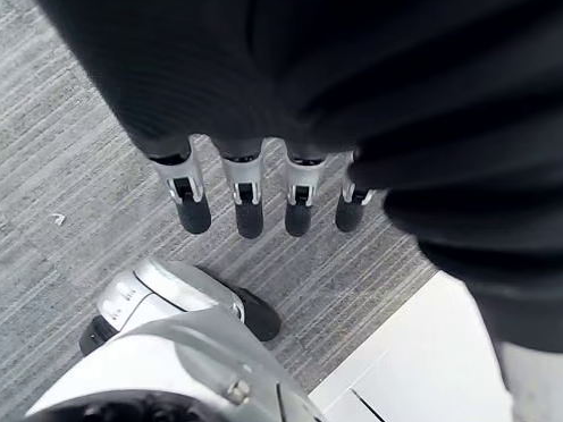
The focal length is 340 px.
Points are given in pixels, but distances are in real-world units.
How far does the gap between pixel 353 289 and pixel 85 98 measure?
55.3 cm

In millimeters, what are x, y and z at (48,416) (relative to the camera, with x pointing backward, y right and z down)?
(-107, -71, 63)

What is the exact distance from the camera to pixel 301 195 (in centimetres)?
20.7

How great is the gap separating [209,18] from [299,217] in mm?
166

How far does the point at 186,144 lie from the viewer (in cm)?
11.1

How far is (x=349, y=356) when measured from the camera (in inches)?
23.92

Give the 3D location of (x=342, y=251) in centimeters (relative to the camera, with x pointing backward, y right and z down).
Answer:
(-63.2, 11.4, 7.5)

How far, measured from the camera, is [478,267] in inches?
2.71

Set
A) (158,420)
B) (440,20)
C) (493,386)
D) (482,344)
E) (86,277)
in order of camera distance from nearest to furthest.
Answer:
1. (440,20)
2. (158,420)
3. (493,386)
4. (482,344)
5. (86,277)

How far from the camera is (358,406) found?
0.465 metres

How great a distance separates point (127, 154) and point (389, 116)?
1.980 ft

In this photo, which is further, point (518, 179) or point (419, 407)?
point (419, 407)

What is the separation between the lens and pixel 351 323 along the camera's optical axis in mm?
620

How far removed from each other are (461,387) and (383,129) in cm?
39.7

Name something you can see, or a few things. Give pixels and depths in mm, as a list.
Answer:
- grey floor (6, 187): 578 mm

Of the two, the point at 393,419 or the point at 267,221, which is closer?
the point at 393,419

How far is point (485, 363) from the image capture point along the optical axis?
1.167 feet

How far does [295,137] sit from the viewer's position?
0.290ft
